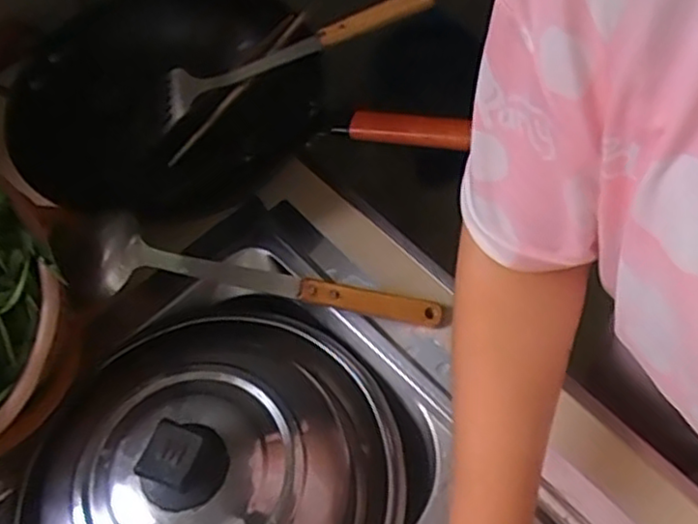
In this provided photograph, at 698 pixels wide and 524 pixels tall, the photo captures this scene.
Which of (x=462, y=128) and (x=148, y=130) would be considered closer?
(x=462, y=128)

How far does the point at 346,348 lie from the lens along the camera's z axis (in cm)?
65.1

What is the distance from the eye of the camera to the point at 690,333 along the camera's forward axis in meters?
0.331

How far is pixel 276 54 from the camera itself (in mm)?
713

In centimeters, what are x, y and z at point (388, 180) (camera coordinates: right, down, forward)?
(7.2, -15.1, 126.0)

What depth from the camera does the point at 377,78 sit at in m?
1.074

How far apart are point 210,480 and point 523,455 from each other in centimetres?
22.4

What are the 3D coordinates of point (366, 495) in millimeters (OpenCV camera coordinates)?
(16, 197, 594)

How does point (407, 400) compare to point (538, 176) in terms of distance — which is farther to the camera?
point (407, 400)

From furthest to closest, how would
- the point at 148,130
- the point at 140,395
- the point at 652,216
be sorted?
the point at 148,130
the point at 140,395
the point at 652,216

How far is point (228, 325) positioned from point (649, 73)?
47.8 centimetres

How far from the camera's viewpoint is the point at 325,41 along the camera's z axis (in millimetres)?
690

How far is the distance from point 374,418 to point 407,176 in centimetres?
73.2

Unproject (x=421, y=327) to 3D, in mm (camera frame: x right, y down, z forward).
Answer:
(67, 60, 633)

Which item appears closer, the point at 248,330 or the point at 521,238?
the point at 521,238

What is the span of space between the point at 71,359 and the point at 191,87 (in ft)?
0.975

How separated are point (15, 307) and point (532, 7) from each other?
1.389ft

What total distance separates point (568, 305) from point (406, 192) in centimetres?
84.2

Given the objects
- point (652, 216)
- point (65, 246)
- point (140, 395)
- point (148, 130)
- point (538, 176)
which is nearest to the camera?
point (652, 216)

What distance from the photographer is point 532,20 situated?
312mm

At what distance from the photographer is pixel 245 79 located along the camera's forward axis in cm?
72.4

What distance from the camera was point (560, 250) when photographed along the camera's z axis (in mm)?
410

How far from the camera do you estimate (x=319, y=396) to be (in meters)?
0.625
